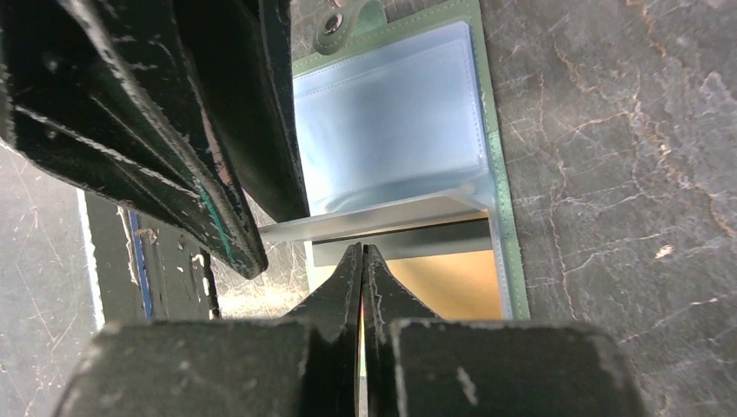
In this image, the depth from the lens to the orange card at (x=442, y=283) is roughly 15.4 centimeters.
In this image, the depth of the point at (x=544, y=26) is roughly 14.3 centimeters.
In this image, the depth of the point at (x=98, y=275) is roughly 28.2 centimeters.
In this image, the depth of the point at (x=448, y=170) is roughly 15.3 centimeters.
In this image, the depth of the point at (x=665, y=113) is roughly 12.8 centimeters.
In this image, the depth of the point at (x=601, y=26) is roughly 13.5 centimeters.
